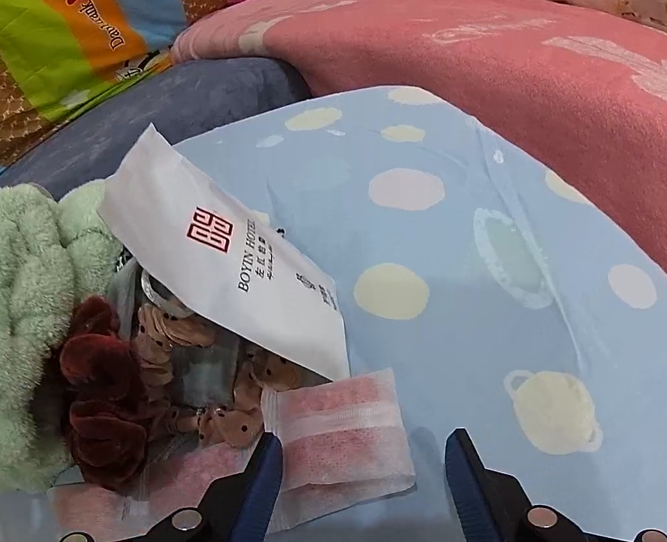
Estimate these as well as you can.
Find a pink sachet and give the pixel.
x=344, y=433
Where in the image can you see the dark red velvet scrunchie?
x=106, y=388
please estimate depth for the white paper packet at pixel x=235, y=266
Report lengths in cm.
13.0cm.
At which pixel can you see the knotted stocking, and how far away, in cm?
No knotted stocking in view.
